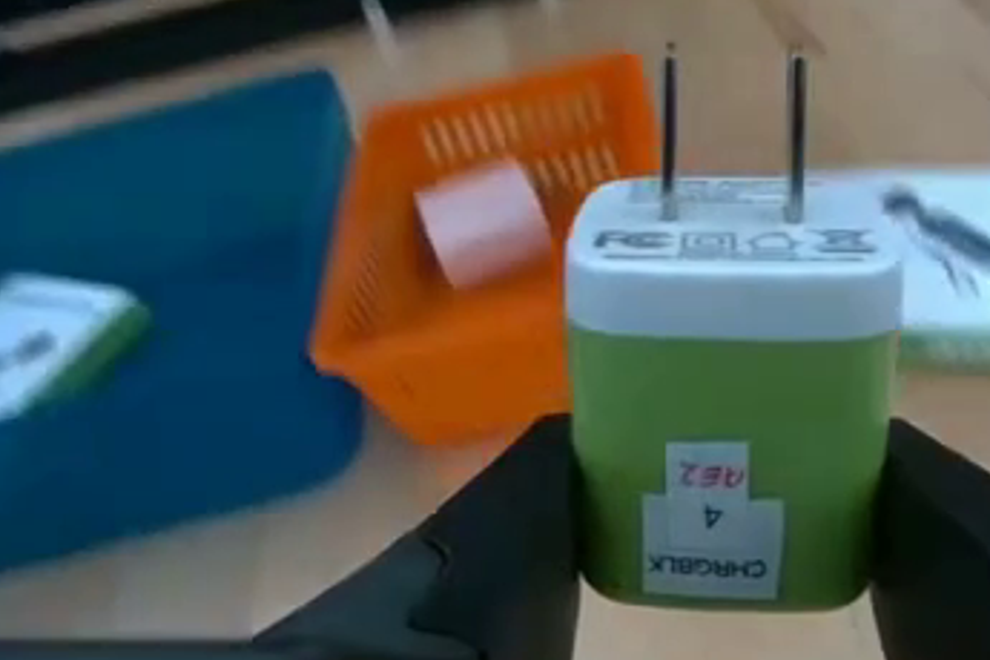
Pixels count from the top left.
If the pink square at x=474, y=225 were put where the green cube at x=730, y=397 is and the green cube at x=730, y=397 where the pink square at x=474, y=225 is, would the green cube at x=730, y=397 be moving away from the camera?
=> Yes
To start with the leftmost of the two items in the image, which should the arm pick up, the pink square at x=474, y=225 or the green cube at x=730, y=397?
=> The pink square
Moving straight from the camera at a steady speed, which of the pink square at x=474, y=225 or the green cube at x=730, y=397 would be reached later?
=> The pink square
Suppose a detector swapped the horizontal pixel positions of the green cube at x=730, y=397 and the pink square at x=474, y=225, with x growing rightward. Would the x-value it gives the green cube at x=730, y=397 be too small or too large?
=> Too small
